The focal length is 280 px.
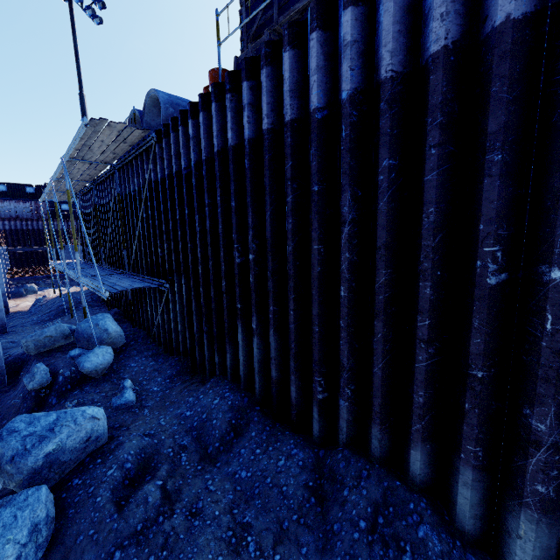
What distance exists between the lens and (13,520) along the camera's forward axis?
3668 millimetres

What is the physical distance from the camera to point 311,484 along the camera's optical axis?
391 centimetres

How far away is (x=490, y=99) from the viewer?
7.82ft

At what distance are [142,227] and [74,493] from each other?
23.7 feet

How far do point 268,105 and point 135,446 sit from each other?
6.08 m

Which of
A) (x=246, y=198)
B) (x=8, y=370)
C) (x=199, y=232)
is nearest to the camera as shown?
(x=246, y=198)

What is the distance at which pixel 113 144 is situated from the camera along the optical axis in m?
8.09

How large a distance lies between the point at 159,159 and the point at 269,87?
4516 millimetres

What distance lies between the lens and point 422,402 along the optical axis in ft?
10.3

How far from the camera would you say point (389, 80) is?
2.96 m

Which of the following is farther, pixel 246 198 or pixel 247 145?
pixel 246 198

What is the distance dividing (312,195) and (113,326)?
856cm

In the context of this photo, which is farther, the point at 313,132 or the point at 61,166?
the point at 61,166

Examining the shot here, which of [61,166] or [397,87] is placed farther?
[61,166]

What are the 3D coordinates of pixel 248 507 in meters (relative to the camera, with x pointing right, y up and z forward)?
(-0.44, -3.17, 3.90)

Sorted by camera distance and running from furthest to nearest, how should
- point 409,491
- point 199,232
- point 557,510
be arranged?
point 199,232
point 409,491
point 557,510

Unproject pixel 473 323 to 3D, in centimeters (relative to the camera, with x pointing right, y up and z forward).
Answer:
(185, -41, 268)

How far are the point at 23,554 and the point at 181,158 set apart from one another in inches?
278

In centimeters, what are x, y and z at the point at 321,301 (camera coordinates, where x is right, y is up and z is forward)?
(60, -31, 407)

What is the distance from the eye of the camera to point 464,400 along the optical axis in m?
2.84

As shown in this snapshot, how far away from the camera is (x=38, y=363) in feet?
25.6

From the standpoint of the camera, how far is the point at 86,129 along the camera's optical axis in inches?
255

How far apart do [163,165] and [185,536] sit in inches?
307
